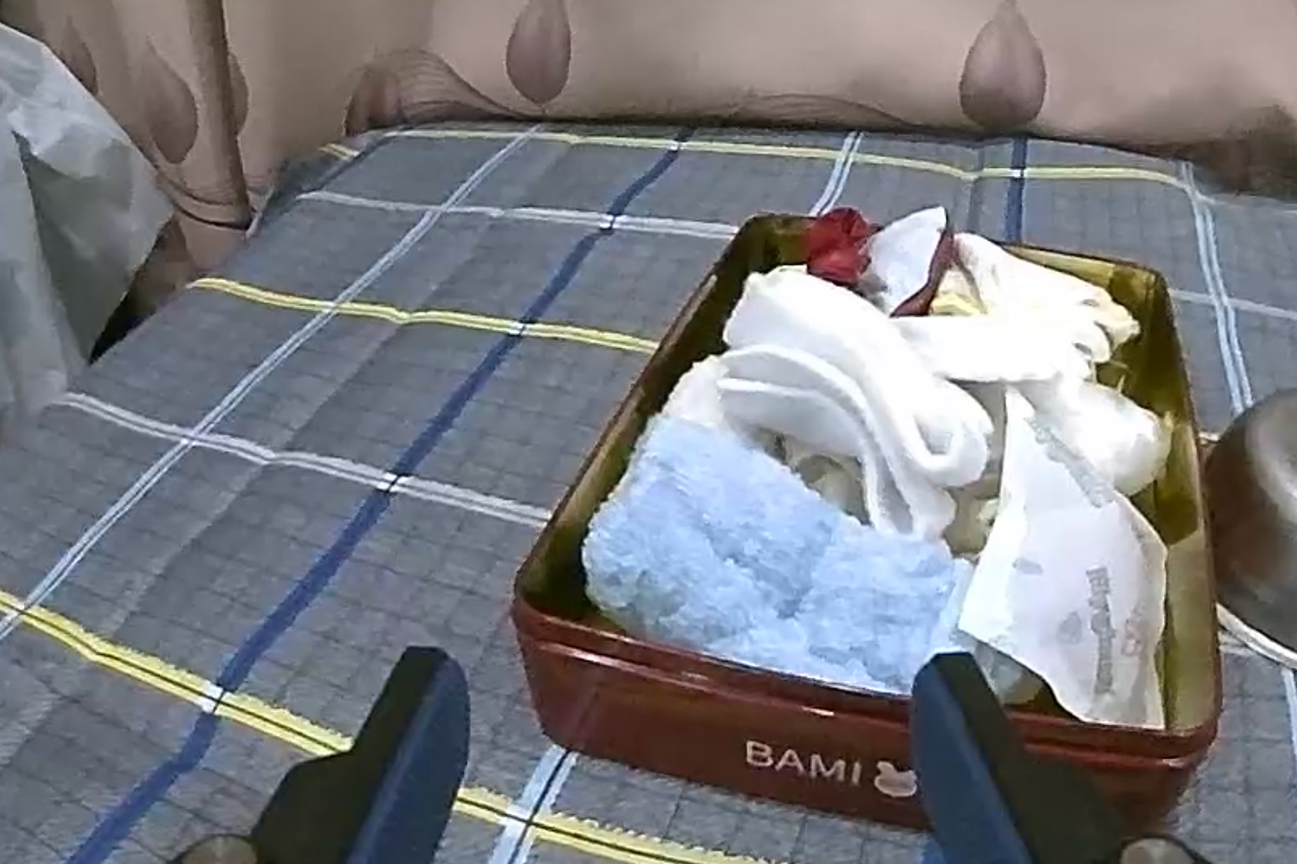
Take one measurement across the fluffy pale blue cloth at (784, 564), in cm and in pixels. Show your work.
Physical span ≈ 4.7 cm
Endpoints: (733, 663), (821, 497)
Span in the image = √((821 − 733)² + (663 − 497)²) = 188 px
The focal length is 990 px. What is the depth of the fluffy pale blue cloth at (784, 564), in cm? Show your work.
Distance = focal length × physical span / span in the image = 990 × 4.7 / 188 = 24.8 cm
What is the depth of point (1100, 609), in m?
0.235
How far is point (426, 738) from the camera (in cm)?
9.8
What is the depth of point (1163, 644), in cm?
25.1
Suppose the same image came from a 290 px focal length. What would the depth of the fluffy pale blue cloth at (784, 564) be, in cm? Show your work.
Distance = focal length × physical span / span in the image = 290 × 4.7 / 188 = 7.2 cm
